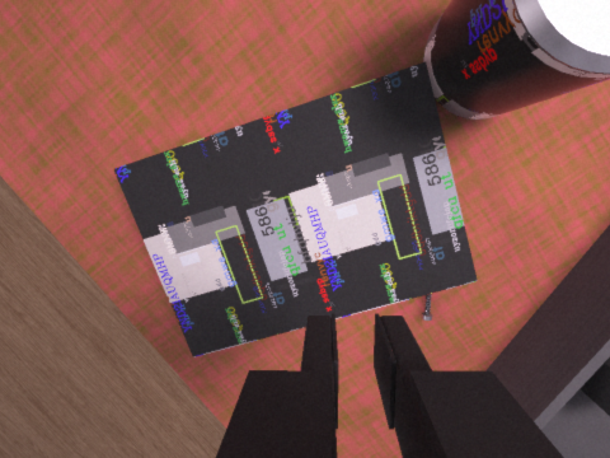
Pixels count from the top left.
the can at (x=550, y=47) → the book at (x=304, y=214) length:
6 inches
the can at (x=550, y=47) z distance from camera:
4 inches
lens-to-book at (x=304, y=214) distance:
8 inches
